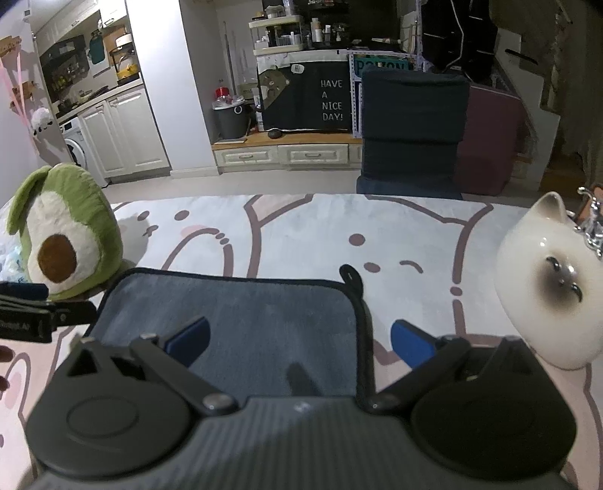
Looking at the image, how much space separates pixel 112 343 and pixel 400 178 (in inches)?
40.07

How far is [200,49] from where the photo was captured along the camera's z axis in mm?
1479

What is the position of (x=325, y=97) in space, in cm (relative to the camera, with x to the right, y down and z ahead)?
(15.9, -104.0, 162.0)

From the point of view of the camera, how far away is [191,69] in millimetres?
1465

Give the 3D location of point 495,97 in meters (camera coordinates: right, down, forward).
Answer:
(1.068, -0.878, 1.082)

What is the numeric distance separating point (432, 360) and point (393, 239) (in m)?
0.26

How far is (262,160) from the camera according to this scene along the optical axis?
6.395 ft

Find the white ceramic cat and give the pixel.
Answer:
(546, 279)

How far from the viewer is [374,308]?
259 millimetres

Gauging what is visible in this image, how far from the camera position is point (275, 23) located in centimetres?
130.4

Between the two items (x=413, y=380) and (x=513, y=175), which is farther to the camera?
(x=513, y=175)

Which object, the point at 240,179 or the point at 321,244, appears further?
the point at 240,179

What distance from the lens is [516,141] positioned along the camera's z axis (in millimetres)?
1292

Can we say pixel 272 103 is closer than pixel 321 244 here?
No

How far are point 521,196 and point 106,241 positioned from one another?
2363mm

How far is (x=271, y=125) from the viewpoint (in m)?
1.83

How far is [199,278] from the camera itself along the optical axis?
300 mm

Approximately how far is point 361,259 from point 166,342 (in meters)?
0.24
